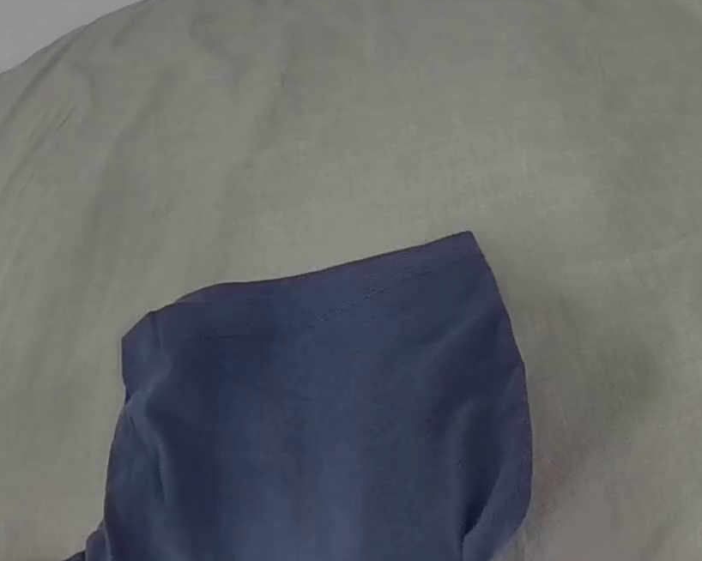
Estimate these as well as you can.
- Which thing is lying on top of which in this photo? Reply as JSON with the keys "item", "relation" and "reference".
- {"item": "blue cloth", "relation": "on", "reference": "grayish-beige fabric surface"}
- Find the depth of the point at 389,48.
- about 33.6 centimetres
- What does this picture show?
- A piece of dark blue cloth with a stitched hem lies on a slightly wrinkled, grayish-beige fabric surface.
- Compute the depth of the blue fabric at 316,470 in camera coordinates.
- about 15.2 centimetres
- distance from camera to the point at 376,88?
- about 30.3 centimetres
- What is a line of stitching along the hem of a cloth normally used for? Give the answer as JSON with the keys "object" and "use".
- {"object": "hem stitching", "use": "holding the folded edge in place and keeping the cloth from fraying"}
